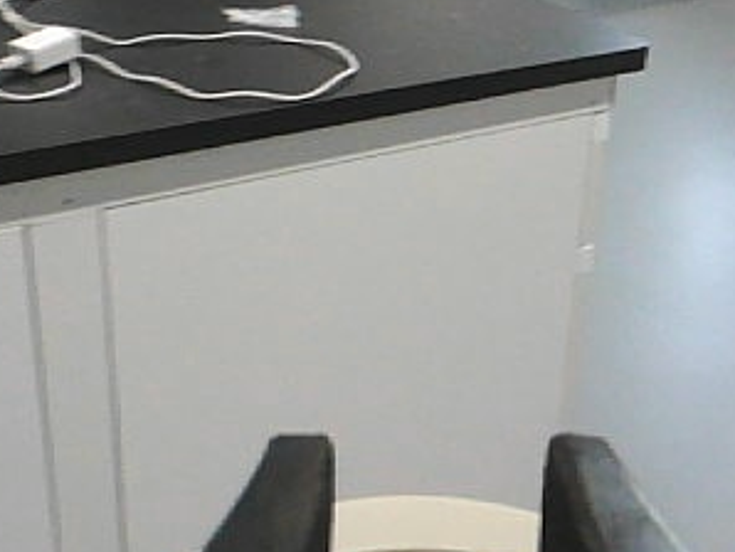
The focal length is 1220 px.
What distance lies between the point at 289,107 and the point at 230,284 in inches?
6.62

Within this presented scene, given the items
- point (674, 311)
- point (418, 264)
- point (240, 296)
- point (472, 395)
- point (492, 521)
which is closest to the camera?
point (492, 521)

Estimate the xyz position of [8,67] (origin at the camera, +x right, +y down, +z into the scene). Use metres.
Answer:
(-0.301, -0.176, 1.042)

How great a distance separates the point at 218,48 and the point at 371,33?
15.0cm

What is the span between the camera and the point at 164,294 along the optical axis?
1.039m

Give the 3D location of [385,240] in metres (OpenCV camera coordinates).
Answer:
(0.017, -0.034, 1.124)

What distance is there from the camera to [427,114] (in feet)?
3.537

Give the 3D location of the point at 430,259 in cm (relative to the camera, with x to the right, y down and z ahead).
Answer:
(6.0, -1.6, 116.1)

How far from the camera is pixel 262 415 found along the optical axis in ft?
3.759

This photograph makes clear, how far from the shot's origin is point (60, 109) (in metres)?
0.992

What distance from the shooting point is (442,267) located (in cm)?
117.5

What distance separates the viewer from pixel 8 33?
1156mm

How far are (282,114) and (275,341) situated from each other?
22.4 cm

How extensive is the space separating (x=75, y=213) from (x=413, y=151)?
302 millimetres

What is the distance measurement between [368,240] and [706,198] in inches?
69.39

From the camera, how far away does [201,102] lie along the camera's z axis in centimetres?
101.0

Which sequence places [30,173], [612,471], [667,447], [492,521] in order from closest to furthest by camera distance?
[612,471] < [492,521] < [30,173] < [667,447]

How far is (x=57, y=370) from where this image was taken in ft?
3.361

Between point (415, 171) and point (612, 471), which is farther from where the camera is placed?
point (415, 171)

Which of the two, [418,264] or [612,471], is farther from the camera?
[418,264]

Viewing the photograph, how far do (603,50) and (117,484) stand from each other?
0.601 metres

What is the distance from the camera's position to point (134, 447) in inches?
43.07
